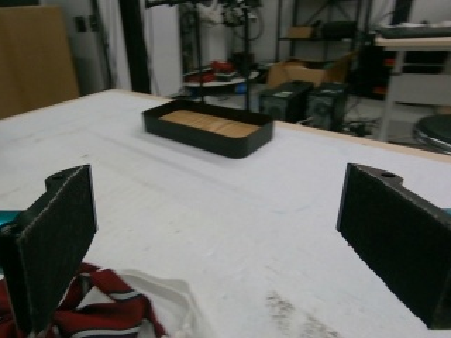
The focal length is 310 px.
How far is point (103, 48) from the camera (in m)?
1.412
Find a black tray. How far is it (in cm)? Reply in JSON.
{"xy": [236, 147], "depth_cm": 38.7}
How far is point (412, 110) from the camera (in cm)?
232.5
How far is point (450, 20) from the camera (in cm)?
217.0
